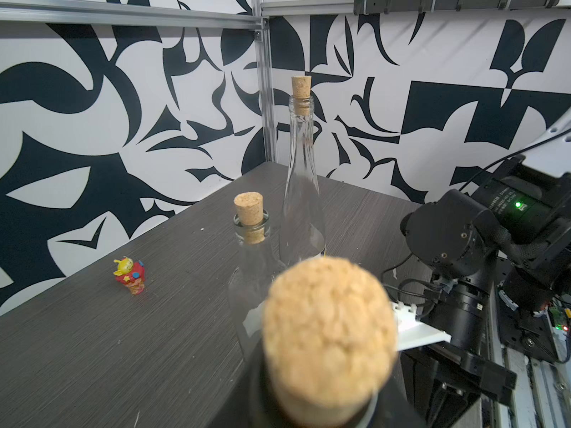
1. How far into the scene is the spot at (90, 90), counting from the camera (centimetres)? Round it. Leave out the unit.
49
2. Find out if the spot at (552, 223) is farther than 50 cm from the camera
no
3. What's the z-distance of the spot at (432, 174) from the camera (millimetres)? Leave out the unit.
657
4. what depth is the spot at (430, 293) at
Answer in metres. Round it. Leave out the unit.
0.24
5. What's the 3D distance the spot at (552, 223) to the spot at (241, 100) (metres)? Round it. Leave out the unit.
0.79
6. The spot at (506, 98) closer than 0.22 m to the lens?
no
